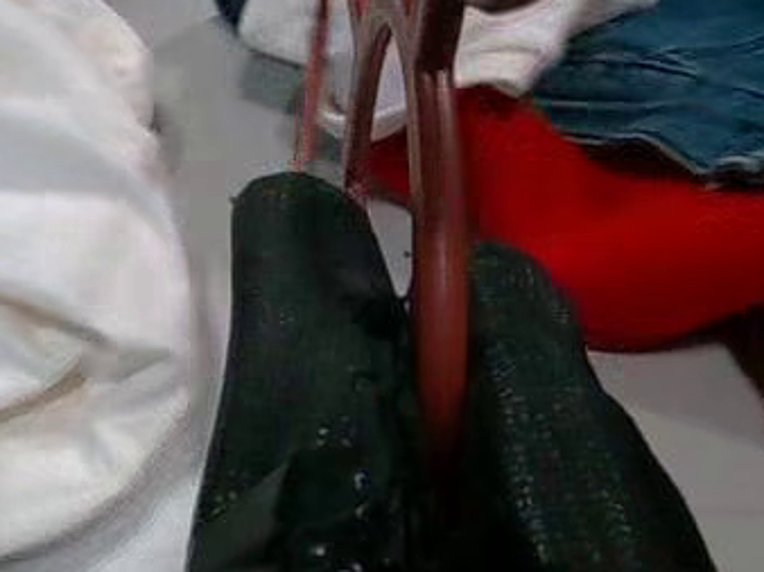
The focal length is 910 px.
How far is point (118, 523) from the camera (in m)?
0.189
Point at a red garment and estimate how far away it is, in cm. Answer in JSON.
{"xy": [658, 254], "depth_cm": 20.5}
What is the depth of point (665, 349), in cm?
22.3
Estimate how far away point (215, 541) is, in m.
0.060
